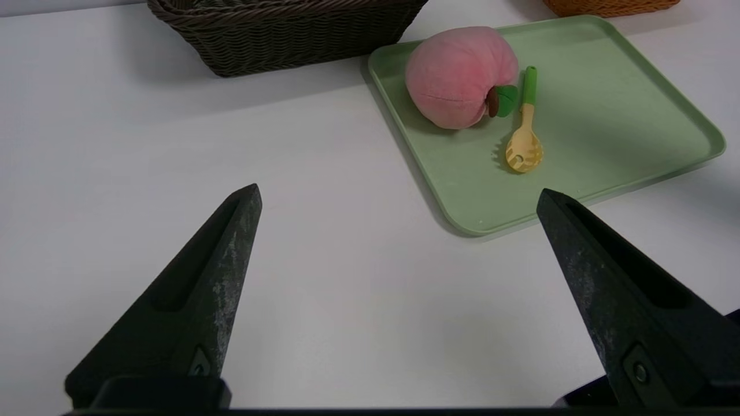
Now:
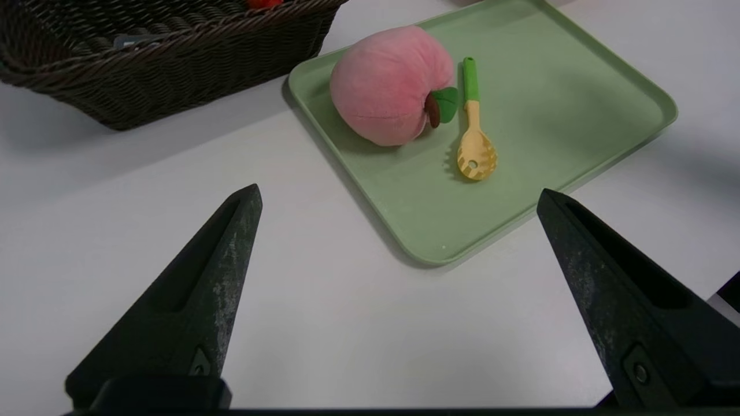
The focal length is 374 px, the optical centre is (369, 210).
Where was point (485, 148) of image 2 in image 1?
[533, 146]
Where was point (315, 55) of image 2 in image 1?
[395, 42]
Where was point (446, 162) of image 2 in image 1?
[495, 152]
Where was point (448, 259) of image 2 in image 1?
[483, 231]
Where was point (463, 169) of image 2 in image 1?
[510, 159]
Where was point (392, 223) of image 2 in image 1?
[439, 193]
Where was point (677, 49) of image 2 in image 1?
out of view
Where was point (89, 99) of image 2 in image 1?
[211, 44]
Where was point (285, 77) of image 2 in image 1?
[366, 57]
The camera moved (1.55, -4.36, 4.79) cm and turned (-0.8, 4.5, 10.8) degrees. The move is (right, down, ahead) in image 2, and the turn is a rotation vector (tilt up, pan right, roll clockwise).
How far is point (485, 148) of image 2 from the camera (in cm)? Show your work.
Same point in image 1: (533, 146)
Lens distortion: small
Corrected for the turn = (533, 146) rotated by (0.8, -4.5, -10.8) degrees = (485, 116)
Disparity in y = 116 − 148 = -32 px
Pixels from centre = 116 − 210 = -94 px
Depth = (focal length × move down − pixels from centre × move ahead) / disparity = (374 × (-4.36) − (-94) × 4.79) / (-32) = (-1630.64 − (-450.26)) / (-32) = -1180.38 / (-32) = 36.9 cm
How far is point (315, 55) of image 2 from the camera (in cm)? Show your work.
Same point in image 1: (395, 42)
Lens distortion: small
Corrected for the turn = (395, 42) rotated by (0.8, -4.5, -10.8) degrees = (333, 36)
Disparity in y = 36 − 55 = -19 px
Pixels from centre = 36 − 210 = -174 px
Depth = (focal length × move down − pixels from centre × move ahead) / disparity = (374 × (-4.36) − (-174) × 4.79) / (-19) = (-1630.64 − (-833.46)) / (-19) = -797.18 / (-19) = 42.0 cm
